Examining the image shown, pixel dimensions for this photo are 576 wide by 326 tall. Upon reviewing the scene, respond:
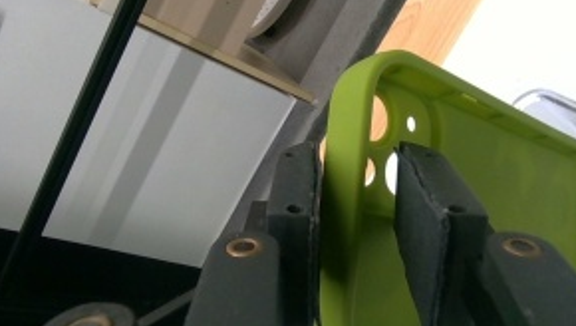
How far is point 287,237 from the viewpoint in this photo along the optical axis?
0.253 feet

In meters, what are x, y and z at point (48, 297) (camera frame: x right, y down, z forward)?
(-0.591, 0.332, 1.109)

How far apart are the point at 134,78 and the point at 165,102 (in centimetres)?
11.0

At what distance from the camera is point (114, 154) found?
50.71 inches

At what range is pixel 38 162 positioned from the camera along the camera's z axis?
3.993 feet

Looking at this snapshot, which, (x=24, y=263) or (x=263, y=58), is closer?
(x=24, y=263)

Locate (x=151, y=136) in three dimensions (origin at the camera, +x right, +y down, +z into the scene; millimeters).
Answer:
(-401, -80, 1305)

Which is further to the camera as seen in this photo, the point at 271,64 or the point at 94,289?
the point at 271,64

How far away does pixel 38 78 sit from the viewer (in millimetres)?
1117

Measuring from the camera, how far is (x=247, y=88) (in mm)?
1360

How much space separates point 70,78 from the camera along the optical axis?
3.756 ft

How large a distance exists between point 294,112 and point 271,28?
1.988 ft

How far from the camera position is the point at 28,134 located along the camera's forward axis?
117.1 centimetres

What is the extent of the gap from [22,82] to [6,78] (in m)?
0.033

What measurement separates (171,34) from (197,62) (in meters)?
0.103

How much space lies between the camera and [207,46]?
49.82 inches

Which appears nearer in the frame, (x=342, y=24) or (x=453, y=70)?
(x=453, y=70)
